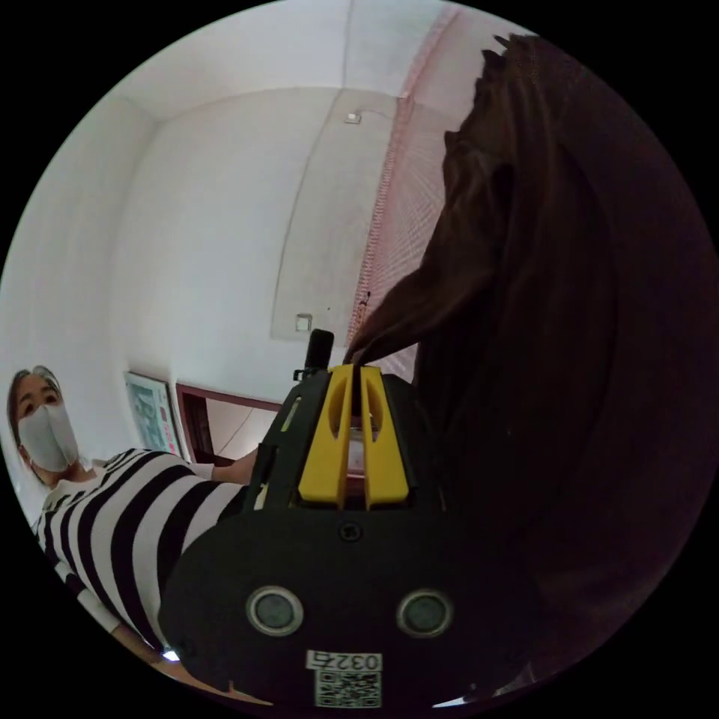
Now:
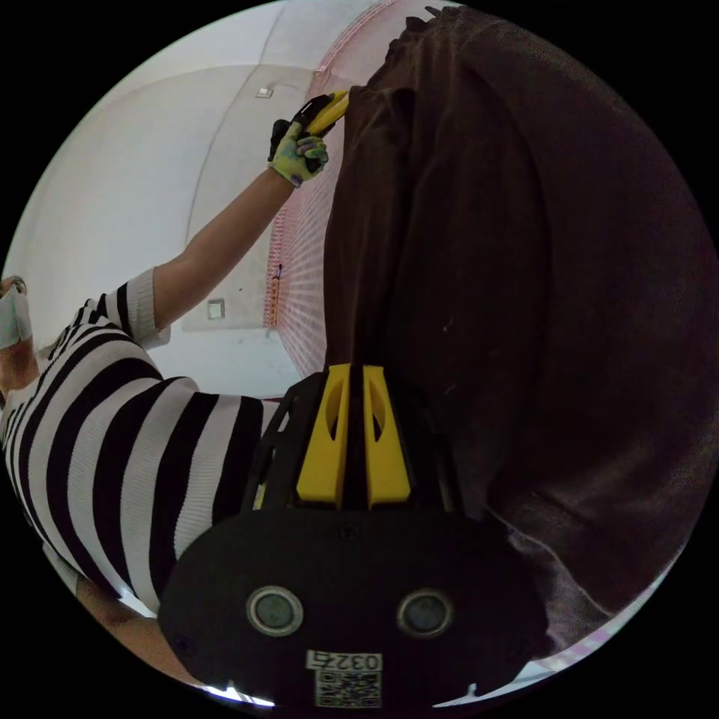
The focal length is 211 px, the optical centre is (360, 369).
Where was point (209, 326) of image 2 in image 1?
[296, 337]
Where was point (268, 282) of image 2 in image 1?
[355, 306]
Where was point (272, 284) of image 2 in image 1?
[359, 309]
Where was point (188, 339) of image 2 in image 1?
[274, 347]
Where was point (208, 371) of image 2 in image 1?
[288, 376]
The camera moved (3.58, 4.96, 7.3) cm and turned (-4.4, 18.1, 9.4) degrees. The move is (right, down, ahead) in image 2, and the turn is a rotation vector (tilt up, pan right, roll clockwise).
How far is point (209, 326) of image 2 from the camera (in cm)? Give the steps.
Same point in image 1: (296, 337)
Lens distortion: too large to triangulate
Depth ≈ 99.2 cm
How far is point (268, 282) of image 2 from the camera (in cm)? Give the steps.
Same point in image 1: (355, 306)
Lens distortion: too large to triangulate
Depth ≈ 102.8 cm
